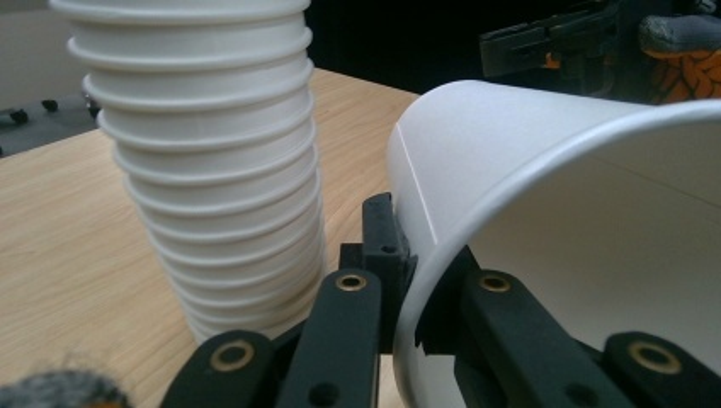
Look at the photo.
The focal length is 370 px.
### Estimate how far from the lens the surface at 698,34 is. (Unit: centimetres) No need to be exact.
Roughly 21 cm

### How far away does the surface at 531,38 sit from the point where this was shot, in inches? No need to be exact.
Roughly 9 in

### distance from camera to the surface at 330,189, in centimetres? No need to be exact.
Roughly 36 cm

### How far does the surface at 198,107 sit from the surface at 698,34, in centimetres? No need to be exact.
Roughly 27 cm

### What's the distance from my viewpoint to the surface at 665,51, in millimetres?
Roughly 221 mm

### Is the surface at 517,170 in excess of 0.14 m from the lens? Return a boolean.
False

